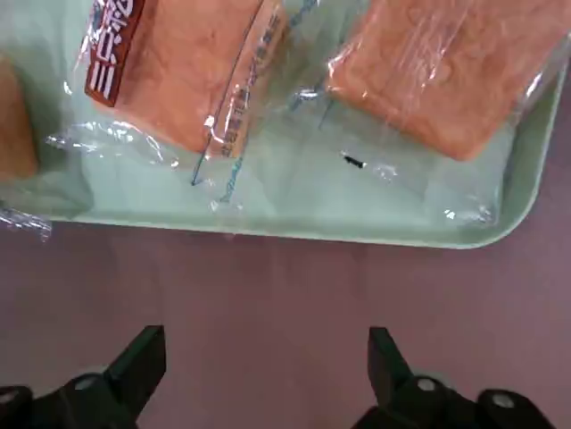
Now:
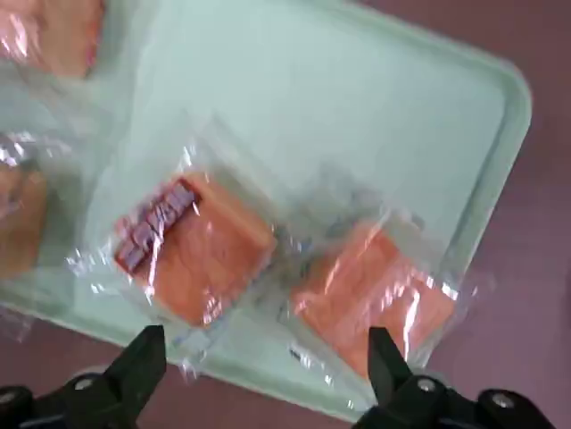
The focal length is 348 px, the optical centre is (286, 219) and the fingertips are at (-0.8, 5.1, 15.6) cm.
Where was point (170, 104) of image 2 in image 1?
out of view
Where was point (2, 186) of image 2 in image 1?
out of view
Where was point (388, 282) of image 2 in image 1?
out of view
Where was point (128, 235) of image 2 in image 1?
[91, 54]
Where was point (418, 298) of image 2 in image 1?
out of view
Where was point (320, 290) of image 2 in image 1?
[362, 33]
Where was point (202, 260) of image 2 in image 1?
[190, 57]
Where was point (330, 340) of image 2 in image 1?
[389, 109]
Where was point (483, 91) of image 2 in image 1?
out of view
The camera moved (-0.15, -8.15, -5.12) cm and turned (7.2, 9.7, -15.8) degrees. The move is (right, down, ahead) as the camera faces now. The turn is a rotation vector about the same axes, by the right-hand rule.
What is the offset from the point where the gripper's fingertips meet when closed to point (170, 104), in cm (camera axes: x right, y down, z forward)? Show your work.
In image 1: out of view, so can't triangulate
Estimated depth ≈ 23.0 cm
Right of the camera = (x - centre x) × depth / focal length = (170 - 286) × 23.0 / 348 = -7.7 cm
Down from the camera = (y - centre y) × depth / focal length = (104 - 219) × 23.0 / 348 = -7.6 cm
Offset = (right, down, depth) - fingertips = (-7.7, -7.6, 23.0) - (-0.8, 5.1, 15.6) = (-6.9, -12.7, 7.4) cm
Between the fingers? no
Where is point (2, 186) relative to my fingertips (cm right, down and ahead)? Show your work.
In image 1: out of view, so can't triangulate
Estimated depth ≈ 19.9 cm
Right of the camera ≈ -16.5 cm
Down from the camera ≈ -1.9 cm
Offset = (right, down, depth) - fingertips = (-16.5, -1.9, 19.9) - (-0.8, 5.1, 15.6) = (-15.7, -7.0, 4.3) cm
Between the fingers? no
